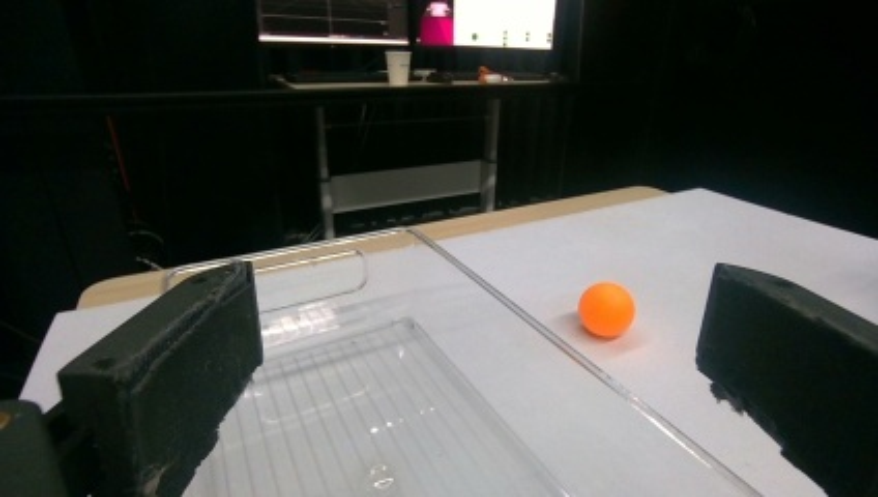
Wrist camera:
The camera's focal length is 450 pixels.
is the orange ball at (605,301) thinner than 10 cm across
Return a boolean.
True
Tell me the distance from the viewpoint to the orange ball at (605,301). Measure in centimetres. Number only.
32.6
